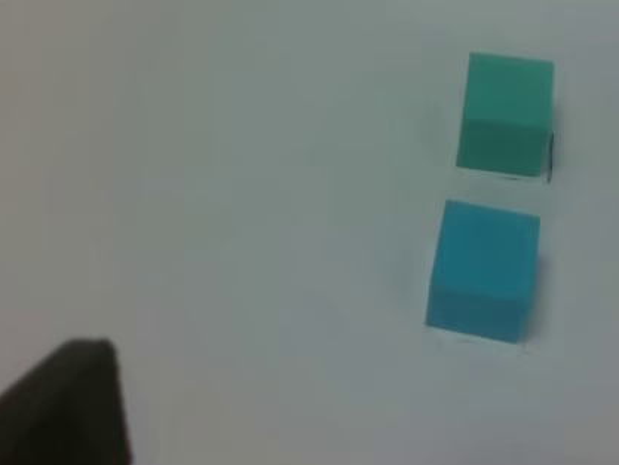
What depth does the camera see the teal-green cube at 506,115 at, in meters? 0.409 m
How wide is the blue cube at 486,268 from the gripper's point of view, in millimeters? 41 mm
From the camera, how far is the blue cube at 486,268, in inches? 14.1 in
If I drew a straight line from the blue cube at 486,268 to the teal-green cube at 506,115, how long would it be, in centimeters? 8.1 cm
